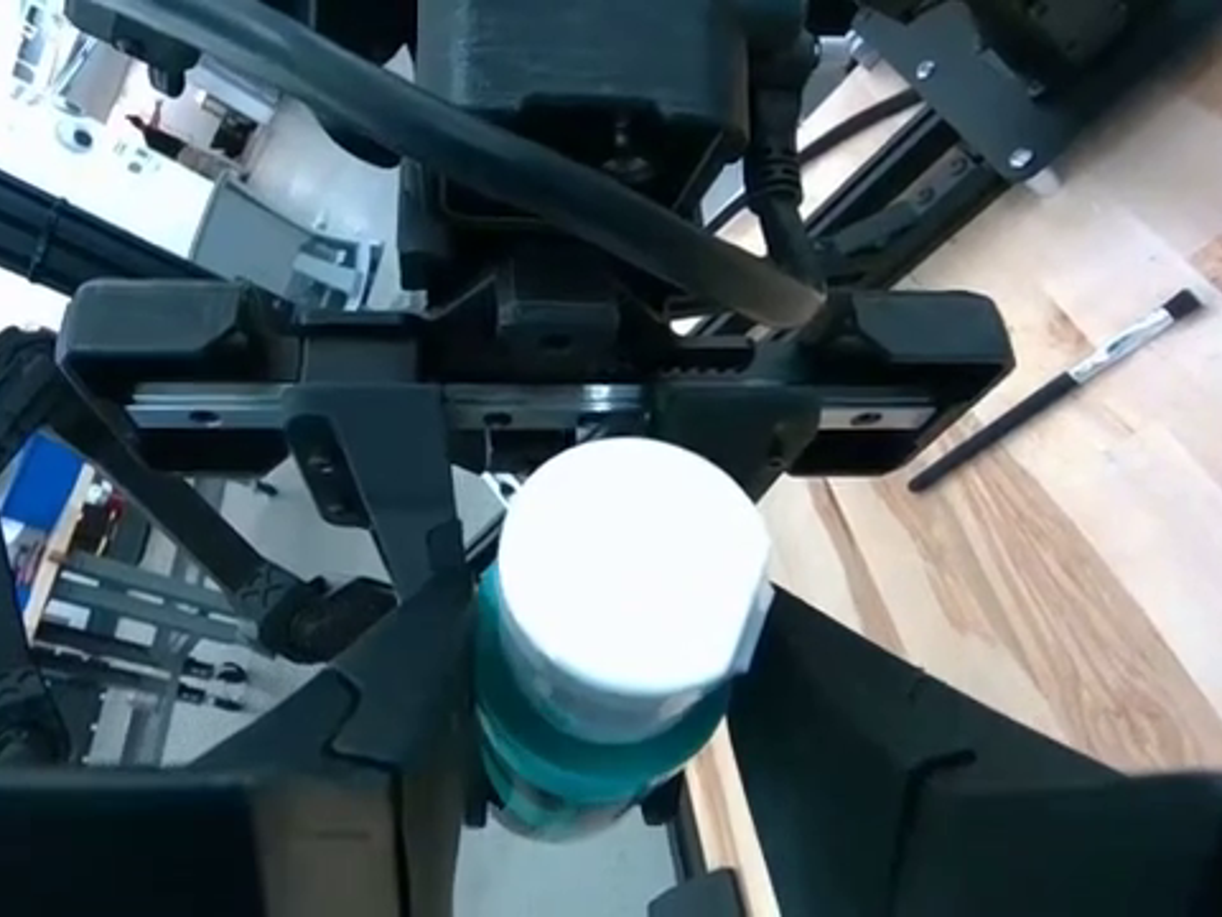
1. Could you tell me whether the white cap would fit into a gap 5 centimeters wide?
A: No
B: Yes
B: Yes
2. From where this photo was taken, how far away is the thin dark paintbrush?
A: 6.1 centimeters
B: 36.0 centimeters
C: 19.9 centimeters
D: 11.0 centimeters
B: 36.0 centimeters
